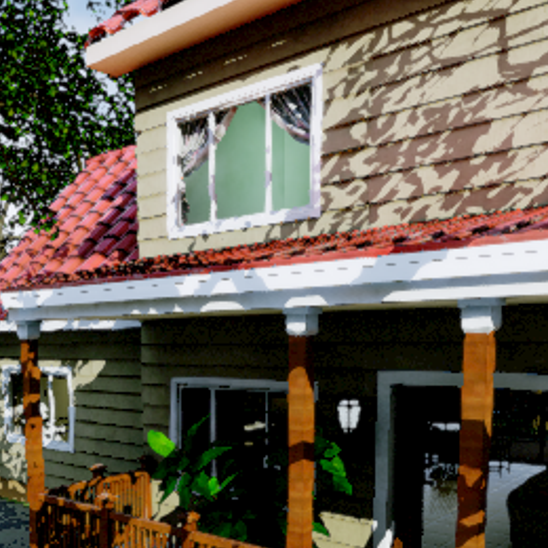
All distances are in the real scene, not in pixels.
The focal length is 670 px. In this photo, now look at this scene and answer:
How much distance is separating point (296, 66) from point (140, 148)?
2166mm

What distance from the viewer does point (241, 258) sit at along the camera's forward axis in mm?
5479

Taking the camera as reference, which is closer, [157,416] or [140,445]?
[157,416]

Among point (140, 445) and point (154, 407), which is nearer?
point (154, 407)

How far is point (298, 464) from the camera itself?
482 centimetres

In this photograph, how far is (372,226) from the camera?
264 inches

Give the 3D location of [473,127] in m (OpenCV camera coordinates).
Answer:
(1.54, -1.09, 6.31)

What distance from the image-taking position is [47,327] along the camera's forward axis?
10044 mm

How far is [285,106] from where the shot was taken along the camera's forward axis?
297 inches

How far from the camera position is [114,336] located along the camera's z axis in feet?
32.4

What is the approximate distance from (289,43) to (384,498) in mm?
4478

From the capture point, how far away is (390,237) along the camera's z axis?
5.33m

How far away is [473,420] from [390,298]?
2.88ft

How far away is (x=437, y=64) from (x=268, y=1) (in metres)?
1.79

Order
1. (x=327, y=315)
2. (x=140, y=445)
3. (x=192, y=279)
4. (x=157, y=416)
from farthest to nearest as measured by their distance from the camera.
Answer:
(x=140, y=445) → (x=157, y=416) → (x=327, y=315) → (x=192, y=279)

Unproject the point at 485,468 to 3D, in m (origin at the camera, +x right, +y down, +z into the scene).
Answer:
(1.25, 1.19, 4.20)

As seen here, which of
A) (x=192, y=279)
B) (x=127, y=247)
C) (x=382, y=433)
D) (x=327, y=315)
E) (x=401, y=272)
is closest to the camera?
(x=401, y=272)

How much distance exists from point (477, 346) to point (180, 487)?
269 cm

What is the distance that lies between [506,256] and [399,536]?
11.6 feet

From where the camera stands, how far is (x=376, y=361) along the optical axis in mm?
6570

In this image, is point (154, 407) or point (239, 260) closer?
point (239, 260)

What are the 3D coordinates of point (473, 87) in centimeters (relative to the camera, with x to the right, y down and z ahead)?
(151, -139, 633)

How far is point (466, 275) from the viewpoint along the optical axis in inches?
162
